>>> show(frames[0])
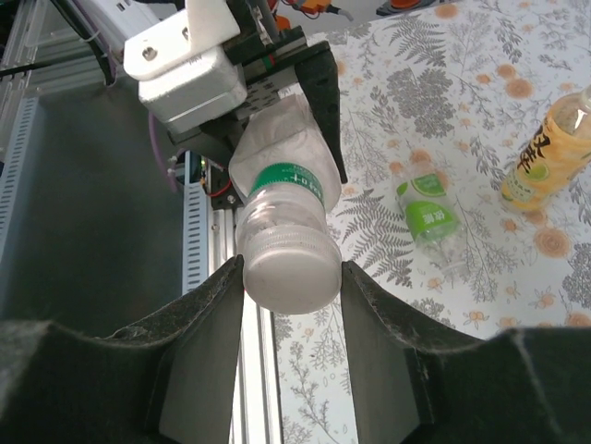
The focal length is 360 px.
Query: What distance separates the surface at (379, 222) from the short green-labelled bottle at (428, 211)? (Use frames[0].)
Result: 82 millimeters
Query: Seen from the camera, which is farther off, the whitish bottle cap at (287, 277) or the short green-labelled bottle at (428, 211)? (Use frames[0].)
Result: The short green-labelled bottle
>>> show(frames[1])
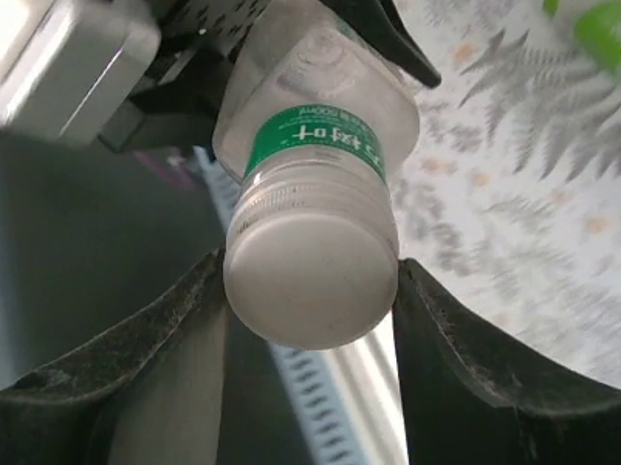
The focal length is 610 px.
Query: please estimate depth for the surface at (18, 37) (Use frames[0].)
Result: 875 millimeters
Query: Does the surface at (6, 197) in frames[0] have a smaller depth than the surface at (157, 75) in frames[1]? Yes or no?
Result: No
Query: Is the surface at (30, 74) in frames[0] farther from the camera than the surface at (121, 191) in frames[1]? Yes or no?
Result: Yes
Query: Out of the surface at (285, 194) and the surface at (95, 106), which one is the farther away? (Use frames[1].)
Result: The surface at (95, 106)
